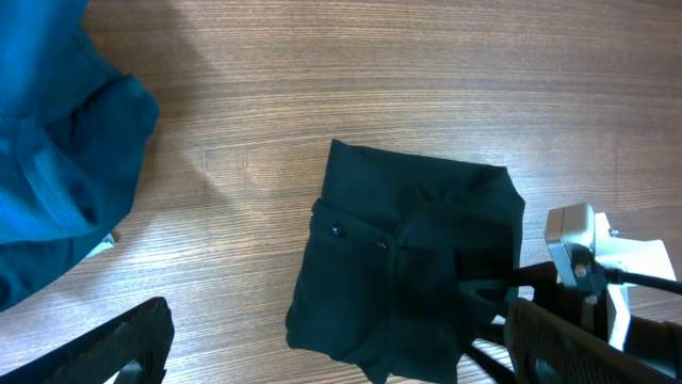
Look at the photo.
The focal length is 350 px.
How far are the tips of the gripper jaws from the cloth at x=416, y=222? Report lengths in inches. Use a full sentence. Distance from the claw tips to the cloth at x=416, y=222 is estimated at 7.7 inches.
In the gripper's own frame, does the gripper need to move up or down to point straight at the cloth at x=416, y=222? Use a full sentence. For pointing at the cloth at x=416, y=222, the required vertical shift in the tool frame is down.
